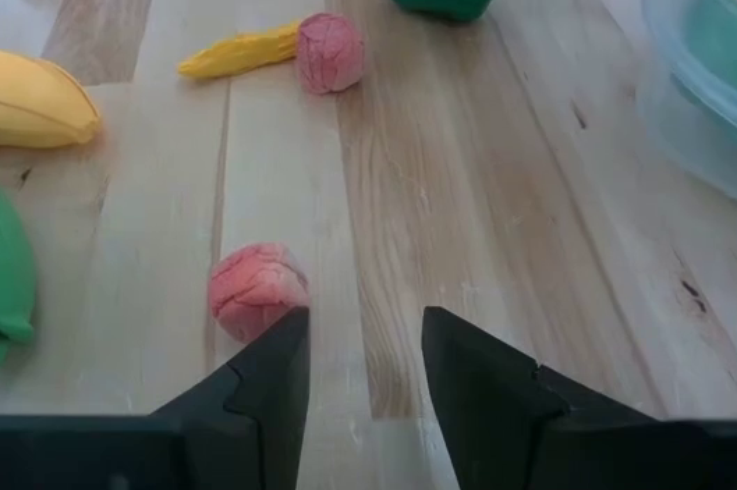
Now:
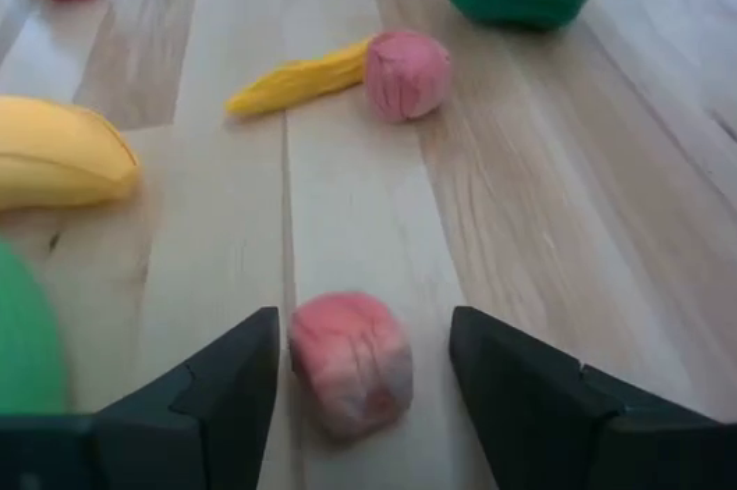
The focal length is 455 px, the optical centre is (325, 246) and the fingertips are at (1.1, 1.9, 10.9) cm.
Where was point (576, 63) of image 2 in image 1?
[478, 52]
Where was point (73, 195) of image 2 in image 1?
[43, 139]
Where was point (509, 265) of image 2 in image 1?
[391, 214]
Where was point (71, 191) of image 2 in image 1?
[41, 135]
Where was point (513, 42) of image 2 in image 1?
[431, 29]
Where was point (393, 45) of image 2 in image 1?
[318, 27]
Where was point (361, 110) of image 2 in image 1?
[295, 80]
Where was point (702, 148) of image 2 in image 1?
[555, 130]
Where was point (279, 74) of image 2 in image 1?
[223, 45]
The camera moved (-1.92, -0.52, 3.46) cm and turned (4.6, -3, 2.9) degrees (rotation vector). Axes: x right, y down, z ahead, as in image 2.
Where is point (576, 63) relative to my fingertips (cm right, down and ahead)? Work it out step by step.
Match in image 1: (478, 52)
Lens distortion: small
Without the rotation = (478, 52) rotated by (-4.6, 3, -2.9) degrees = (491, 83)
Disparity in x = 491 - 576 = -85 px
Pixels from centre = 491 - 325 = 166 px
Depth = (focal length * move right - pixels from centre * move ahead) / disparity = (455 * (-1.92) - 166 * 3.46) / (-85) = (-873.6 - 574.36) / (-85) = -1447.96 / (-85) = 17.0 cm
Right of the camera = (x - centre x) * depth / focal length = (576 - 325) * 17.0 / 455 = 9.4 cm
Down from the camera = (y - centre y) * depth / focal length = (63 - 246) * 17.0 / 455 = -6.8 cm
From the fingertips = (right, down, depth) - fingertips = (9.4, -6.8, 17.0) - (1.1, 1.9, 10.9) = (8.3, -8.7, 6.1) cm
Would closing now pinch that exact spot? no
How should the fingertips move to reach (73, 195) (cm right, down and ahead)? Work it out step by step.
Match in image 1: (43, 139)
Lens distortion: small
Without the rotation = (43, 139) rotated by (-4.6, 3, -2.9) degrees = (75, 193)
Disparity in x = 75 - 73 = 2 px, too small to triangulate
Depth ~ 13.9 cm
Right of the camera = (x - centre x) * depth / focal length = (73 - 325) * 13.9 / 455 = -7.7 cm
Down from the camera = (y - centre y) * depth / focal length = (195 - 246) * 13.9 / 455 = -1.6 cm
From the fingertips = (right, down, depth) - fingertips = (-7.7, -1.6, 13.9) - (1.1, 1.9, 10.9) = (-8.8, -3.5, 3.0) cm
Would closing now pinch that exact spot? no
